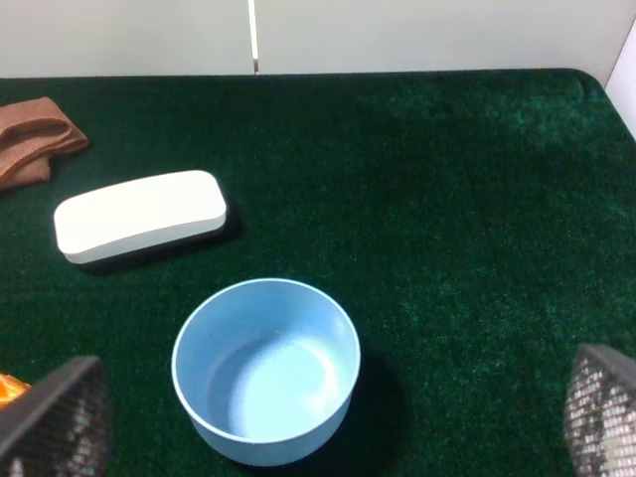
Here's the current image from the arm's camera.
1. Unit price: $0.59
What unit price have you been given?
It's $0.59.
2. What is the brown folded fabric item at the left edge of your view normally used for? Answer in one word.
Wiping
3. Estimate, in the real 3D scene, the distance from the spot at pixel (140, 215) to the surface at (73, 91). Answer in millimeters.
253 millimetres
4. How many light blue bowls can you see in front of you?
There is one light blue bowl.
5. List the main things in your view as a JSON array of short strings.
["round container", "white rounded block", "brown cloth", "orange object", "dark green surface", "blurry gripper fingers"]
